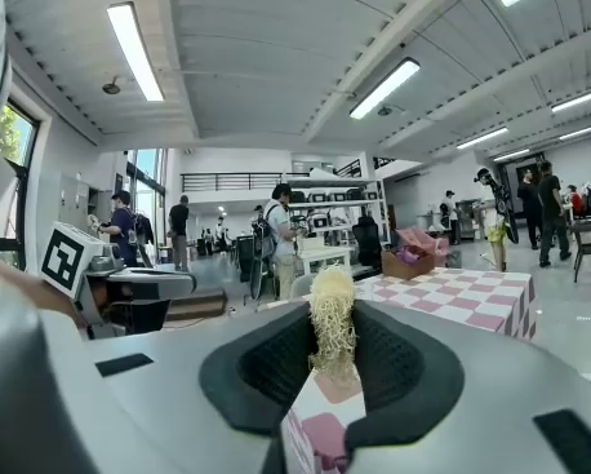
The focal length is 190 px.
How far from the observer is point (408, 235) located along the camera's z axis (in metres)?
2.830

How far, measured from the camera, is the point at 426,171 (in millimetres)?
4576

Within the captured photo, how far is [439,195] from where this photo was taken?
4.361 meters

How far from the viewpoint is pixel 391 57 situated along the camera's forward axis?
149.9 cm

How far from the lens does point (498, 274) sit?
487 millimetres

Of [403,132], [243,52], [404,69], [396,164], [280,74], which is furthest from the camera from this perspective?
[396,164]

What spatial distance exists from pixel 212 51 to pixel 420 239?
3.863m

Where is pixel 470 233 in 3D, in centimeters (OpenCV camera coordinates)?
(482.8, 6.7, 412.6)

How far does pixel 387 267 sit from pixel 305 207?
2.531 metres

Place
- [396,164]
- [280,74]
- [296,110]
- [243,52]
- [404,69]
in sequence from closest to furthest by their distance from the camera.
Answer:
[404,69]
[243,52]
[280,74]
[296,110]
[396,164]

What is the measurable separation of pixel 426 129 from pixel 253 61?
3695mm

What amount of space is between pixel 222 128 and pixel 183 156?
4.554m

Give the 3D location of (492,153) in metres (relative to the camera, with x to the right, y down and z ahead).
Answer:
(5.624, -2.276, 3.502)

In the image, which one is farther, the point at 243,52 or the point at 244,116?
the point at 244,116

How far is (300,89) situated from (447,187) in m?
4.608

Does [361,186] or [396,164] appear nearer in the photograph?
[361,186]

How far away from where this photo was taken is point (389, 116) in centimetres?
287.1

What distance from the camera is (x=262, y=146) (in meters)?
3.500

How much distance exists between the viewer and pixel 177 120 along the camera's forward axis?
2.762m

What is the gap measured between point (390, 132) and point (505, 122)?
286.3cm

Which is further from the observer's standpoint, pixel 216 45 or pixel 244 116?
pixel 244 116

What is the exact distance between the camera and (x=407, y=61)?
3.959 feet

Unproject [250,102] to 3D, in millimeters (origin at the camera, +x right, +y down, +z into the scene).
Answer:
(-741, -1943, 2508)
